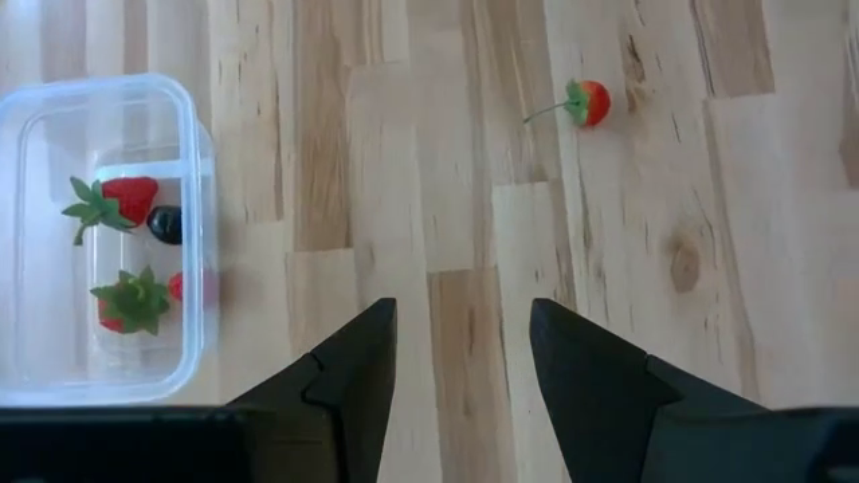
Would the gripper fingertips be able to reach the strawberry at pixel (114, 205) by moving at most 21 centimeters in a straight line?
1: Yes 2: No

2

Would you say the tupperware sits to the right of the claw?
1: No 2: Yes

1

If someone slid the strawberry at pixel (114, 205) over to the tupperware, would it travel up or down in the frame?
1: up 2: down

1

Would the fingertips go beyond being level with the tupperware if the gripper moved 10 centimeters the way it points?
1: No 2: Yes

1

